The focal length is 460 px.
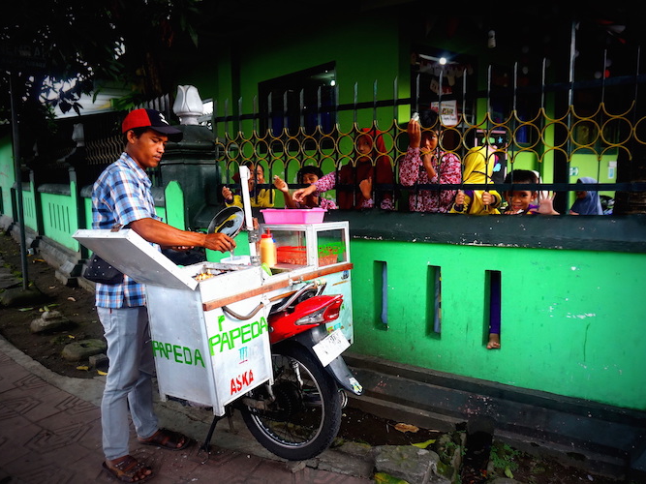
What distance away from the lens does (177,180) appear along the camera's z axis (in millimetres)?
5041

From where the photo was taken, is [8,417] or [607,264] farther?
[8,417]

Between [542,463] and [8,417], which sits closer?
[542,463]

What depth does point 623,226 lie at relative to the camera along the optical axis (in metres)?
2.88

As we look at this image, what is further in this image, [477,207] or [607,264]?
[477,207]

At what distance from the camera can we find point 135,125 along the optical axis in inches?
113

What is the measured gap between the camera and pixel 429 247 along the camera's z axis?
3.61 metres

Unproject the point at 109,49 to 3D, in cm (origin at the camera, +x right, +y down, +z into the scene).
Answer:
(-282, -255, 615)

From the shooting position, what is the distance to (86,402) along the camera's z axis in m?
3.98

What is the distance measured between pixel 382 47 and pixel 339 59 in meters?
0.97

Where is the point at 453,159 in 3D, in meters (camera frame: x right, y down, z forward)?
(1.09, -0.69, 3.81)

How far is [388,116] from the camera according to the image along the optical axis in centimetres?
690

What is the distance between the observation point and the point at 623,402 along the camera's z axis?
293 centimetres

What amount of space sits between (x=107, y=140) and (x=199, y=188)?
3372 millimetres

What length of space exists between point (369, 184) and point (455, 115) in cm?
401

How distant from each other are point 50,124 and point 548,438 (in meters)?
13.3

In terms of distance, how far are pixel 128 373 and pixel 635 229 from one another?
332 cm

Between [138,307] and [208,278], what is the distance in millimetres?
670

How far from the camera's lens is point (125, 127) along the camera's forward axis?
115 inches

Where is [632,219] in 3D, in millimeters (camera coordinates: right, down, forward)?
(2002, -147, 2910)

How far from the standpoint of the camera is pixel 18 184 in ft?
22.2
